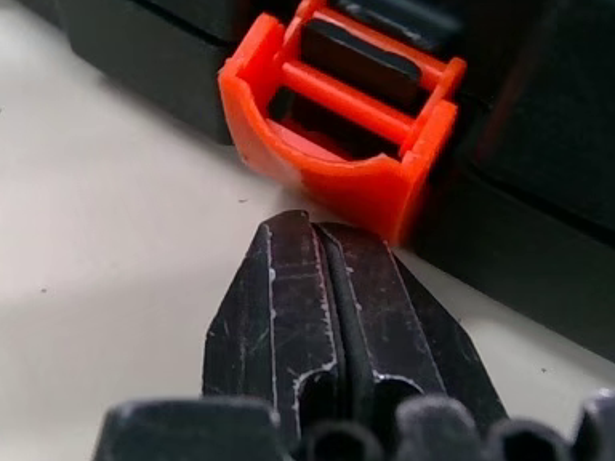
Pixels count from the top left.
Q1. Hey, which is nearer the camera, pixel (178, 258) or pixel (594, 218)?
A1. Pixel (594, 218).

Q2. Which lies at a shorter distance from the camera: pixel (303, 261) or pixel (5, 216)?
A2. Pixel (303, 261).

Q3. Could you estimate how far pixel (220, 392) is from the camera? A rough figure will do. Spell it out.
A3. Sixty-one millimetres.

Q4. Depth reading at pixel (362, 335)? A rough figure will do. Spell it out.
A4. Sixty-six millimetres.

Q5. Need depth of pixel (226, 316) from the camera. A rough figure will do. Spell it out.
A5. Seventy-four millimetres.

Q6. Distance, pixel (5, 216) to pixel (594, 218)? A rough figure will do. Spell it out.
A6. Eighty-six millimetres.

